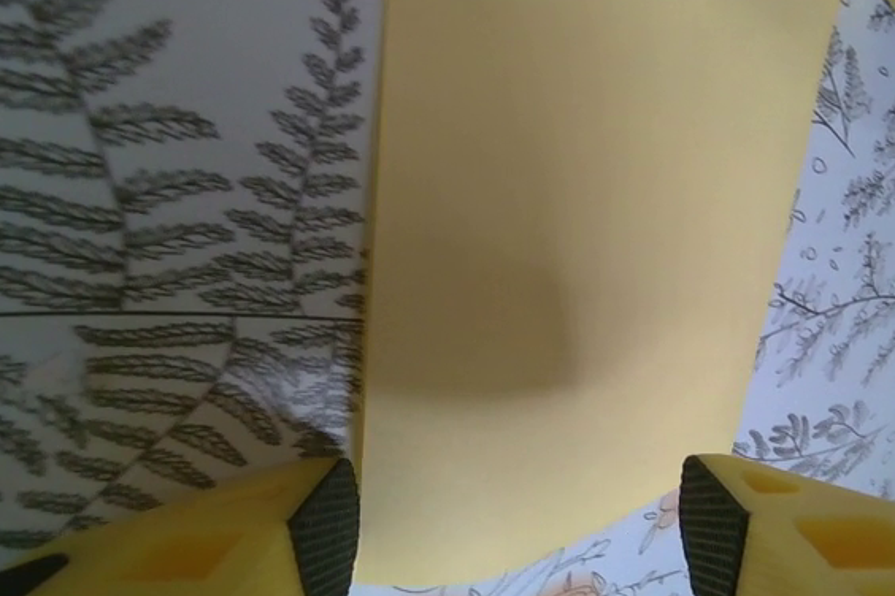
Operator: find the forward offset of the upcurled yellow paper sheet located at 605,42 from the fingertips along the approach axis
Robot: 2.9 cm
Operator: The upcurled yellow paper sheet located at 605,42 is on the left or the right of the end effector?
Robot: Right
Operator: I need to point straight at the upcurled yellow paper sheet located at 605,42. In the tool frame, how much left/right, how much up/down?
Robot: Right: 1.3 cm, up: 6.0 cm
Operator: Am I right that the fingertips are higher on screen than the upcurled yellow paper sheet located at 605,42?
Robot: No
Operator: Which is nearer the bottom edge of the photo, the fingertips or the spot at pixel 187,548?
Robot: The spot at pixel 187,548
